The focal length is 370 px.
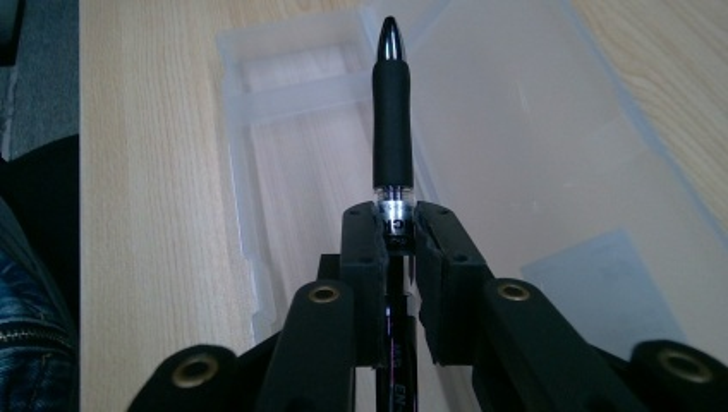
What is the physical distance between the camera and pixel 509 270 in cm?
15.2

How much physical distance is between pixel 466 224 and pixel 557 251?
0.039 m

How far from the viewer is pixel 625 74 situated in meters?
0.191

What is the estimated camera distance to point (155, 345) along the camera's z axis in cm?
14.1

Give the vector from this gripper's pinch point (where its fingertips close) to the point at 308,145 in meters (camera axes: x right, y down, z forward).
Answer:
(-0.035, -0.035, 0.063)

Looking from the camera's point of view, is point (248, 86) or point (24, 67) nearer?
point (248, 86)

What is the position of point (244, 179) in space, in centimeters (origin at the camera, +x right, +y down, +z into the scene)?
(-5.4, -1.2, 16.8)

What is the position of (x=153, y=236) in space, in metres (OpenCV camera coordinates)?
(-0.089, 0.013, 0.158)

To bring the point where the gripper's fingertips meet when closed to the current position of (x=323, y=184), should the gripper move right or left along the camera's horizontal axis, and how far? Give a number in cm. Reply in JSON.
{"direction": "left", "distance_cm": 2.7}

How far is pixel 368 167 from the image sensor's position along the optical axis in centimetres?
17.0

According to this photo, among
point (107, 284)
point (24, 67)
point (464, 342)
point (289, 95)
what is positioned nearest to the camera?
point (464, 342)

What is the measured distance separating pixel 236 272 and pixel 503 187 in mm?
121

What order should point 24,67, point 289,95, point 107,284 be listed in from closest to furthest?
point 107,284 < point 289,95 < point 24,67

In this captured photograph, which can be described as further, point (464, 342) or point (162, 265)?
point (162, 265)

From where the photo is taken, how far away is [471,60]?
0.638 ft

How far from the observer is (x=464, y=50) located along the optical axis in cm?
19.7

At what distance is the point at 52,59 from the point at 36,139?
25.0 centimetres

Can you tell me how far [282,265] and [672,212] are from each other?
0.169 metres

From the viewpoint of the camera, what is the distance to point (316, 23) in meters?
0.205

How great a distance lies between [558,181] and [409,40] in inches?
4.11

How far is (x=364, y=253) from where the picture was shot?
0.251ft

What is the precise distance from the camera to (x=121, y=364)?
13.9 cm

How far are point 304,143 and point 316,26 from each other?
0.075 m

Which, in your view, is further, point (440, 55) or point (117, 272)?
point (440, 55)

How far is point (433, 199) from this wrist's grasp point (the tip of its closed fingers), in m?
0.057

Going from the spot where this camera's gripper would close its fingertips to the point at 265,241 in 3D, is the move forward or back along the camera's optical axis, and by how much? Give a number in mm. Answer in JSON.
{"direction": "forward", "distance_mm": 45}

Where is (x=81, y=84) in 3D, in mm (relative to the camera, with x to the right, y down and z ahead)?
(-146, -63, 192)
